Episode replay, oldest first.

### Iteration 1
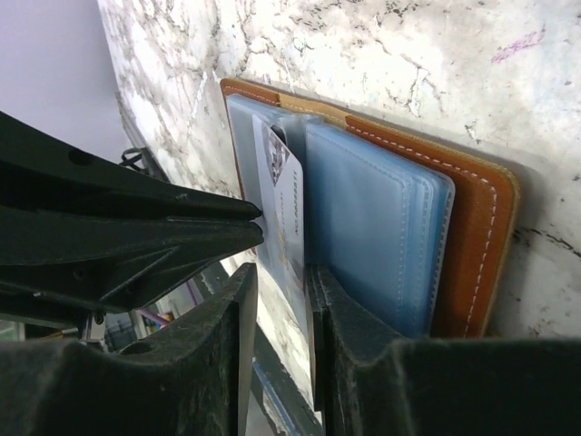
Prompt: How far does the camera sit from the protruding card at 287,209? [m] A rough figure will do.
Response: 0.15

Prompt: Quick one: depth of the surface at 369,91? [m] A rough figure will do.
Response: 0.11

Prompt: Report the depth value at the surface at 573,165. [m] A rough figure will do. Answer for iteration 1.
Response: 0.07

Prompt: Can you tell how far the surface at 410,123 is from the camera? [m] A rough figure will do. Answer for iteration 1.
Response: 0.10


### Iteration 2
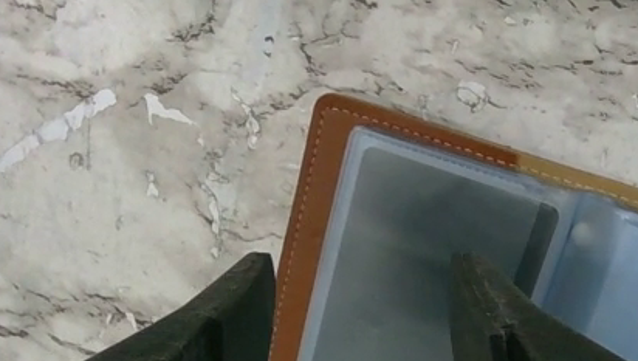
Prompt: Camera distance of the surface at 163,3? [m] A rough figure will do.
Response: 0.21

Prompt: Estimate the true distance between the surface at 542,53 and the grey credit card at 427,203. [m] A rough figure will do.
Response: 0.05

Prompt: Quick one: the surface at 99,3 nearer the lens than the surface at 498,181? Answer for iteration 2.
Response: No

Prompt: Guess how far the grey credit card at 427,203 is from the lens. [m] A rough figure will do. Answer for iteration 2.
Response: 0.18


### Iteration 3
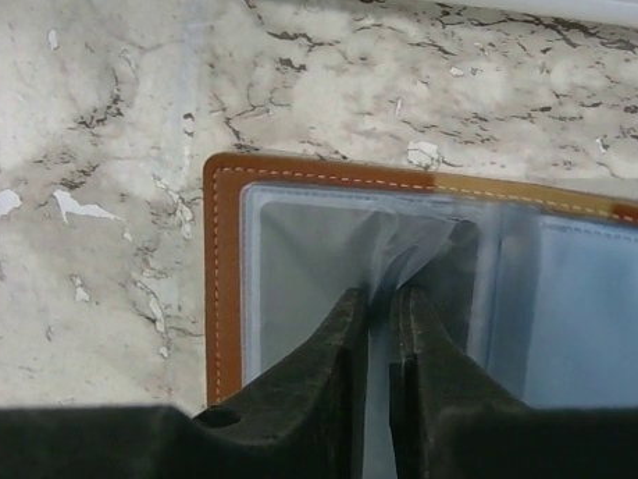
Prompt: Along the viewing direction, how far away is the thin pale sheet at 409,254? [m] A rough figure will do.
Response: 0.15

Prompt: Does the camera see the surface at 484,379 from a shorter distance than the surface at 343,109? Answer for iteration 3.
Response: Yes

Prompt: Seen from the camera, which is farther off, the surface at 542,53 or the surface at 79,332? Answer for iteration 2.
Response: surface at 79,332


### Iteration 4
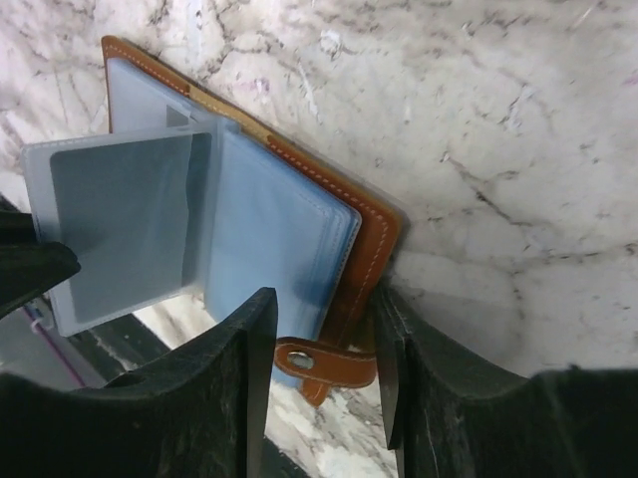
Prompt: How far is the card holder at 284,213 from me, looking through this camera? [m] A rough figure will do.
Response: 0.15


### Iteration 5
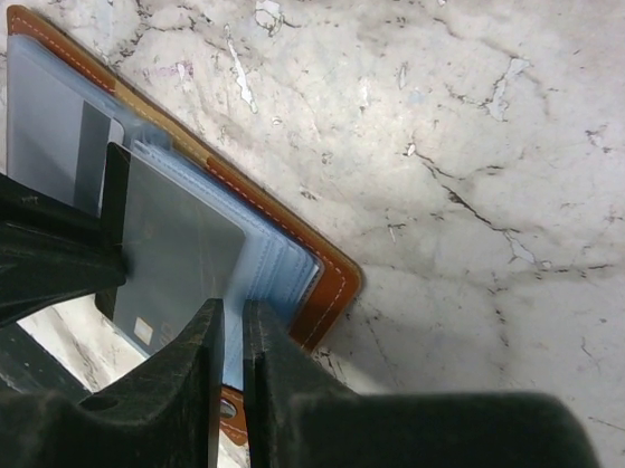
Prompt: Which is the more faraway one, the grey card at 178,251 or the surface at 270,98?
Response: grey card at 178,251

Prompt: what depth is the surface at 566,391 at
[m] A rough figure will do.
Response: 0.11

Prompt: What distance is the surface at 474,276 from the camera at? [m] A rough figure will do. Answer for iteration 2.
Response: 0.13

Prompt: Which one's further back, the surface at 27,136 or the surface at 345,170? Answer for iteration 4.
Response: surface at 27,136

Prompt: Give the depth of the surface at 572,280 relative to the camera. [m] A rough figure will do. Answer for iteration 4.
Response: 0.11

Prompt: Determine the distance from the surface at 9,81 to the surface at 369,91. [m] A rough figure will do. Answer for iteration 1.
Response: 0.69

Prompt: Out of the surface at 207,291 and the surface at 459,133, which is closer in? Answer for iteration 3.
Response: surface at 459,133

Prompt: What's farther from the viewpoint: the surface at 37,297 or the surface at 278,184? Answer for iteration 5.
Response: surface at 37,297

